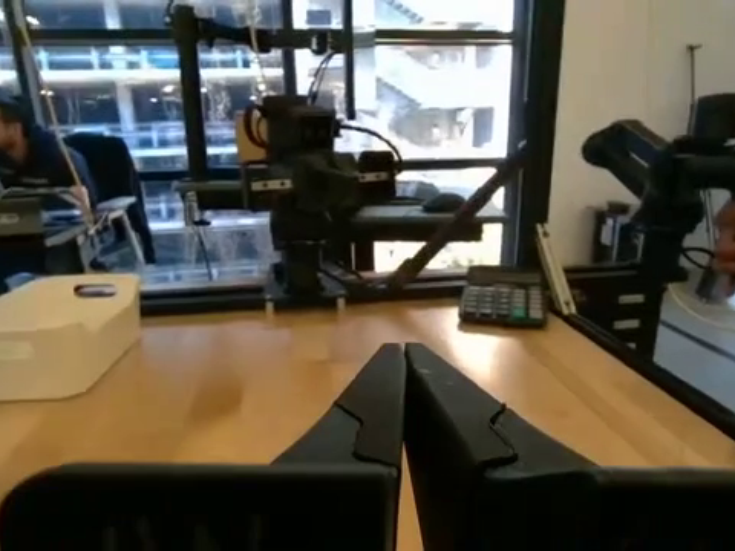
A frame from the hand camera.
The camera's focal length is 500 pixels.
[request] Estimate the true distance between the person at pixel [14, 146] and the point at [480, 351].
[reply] roughly 2.62 meters
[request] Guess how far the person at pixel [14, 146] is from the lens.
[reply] roughly 2.34 meters
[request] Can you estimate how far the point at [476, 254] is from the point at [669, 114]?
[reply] roughly 3.24 meters
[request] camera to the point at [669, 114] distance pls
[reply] roughly 3.38 meters
